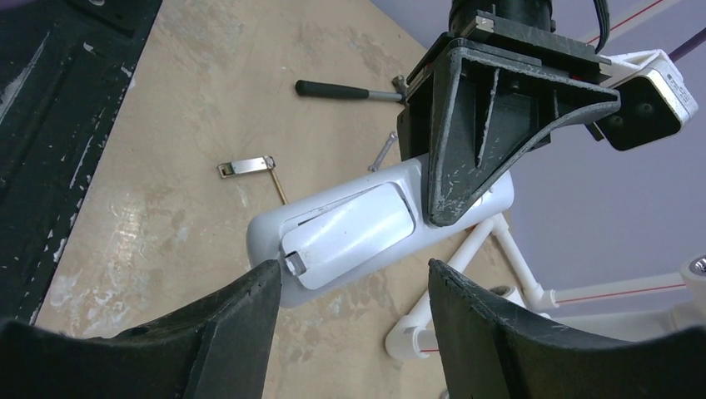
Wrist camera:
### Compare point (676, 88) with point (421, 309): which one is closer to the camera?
point (676, 88)

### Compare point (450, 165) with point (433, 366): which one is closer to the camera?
point (450, 165)

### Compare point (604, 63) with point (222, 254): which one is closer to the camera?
point (604, 63)

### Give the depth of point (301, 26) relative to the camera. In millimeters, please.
roughly 511mm

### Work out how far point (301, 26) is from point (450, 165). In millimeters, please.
roughly 432mm

